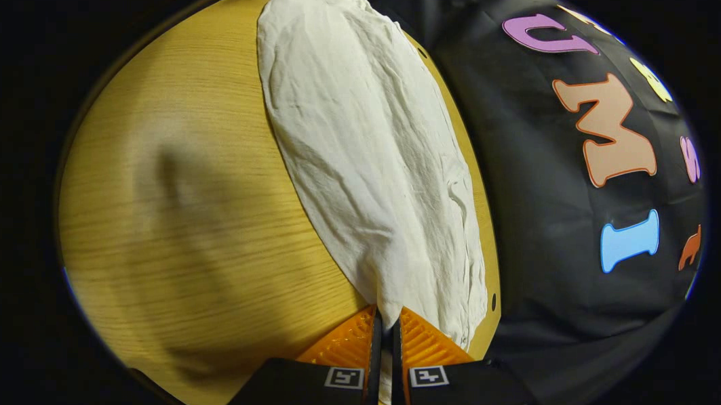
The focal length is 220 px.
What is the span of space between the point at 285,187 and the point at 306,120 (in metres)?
0.051

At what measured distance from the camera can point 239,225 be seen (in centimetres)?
9.1

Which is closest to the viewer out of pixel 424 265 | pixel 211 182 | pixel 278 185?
pixel 211 182

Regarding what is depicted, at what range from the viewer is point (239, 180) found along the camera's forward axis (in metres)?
0.095

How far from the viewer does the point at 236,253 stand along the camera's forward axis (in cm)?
8.6

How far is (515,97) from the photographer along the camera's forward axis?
1.682ft

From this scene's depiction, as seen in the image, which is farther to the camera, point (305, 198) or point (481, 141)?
point (481, 141)

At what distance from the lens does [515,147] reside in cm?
52.1

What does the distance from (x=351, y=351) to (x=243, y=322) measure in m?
0.054

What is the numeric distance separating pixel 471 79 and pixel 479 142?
0.304 m

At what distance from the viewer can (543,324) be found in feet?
1.375

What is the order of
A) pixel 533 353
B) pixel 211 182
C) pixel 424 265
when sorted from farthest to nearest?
pixel 533 353, pixel 424 265, pixel 211 182

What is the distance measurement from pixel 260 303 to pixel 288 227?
0.155 feet

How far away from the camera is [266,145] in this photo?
0.364 ft

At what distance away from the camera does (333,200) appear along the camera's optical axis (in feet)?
0.419

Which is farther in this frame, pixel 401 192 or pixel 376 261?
pixel 401 192

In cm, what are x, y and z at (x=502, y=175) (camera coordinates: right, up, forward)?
(42.8, 10.4, 55.8)

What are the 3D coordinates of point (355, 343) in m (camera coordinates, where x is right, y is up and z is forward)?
(-0.005, -0.081, 0.089)

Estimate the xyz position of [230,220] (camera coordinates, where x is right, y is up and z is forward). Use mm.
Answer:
(-61, -8, 88)

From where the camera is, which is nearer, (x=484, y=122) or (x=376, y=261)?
(x=376, y=261)

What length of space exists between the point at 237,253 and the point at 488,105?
31.90 inches

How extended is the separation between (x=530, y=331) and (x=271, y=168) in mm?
871

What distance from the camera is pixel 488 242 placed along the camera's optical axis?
484 mm
